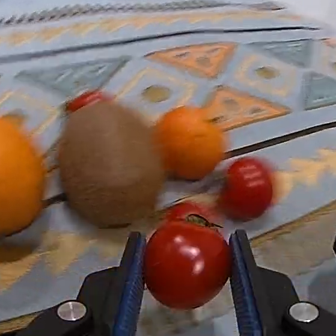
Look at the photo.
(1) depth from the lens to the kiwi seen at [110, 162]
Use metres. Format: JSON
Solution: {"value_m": 0.16}
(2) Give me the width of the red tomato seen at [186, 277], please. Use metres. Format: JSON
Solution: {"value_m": 0.03}
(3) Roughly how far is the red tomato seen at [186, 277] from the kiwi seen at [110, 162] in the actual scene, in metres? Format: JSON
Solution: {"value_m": 0.07}
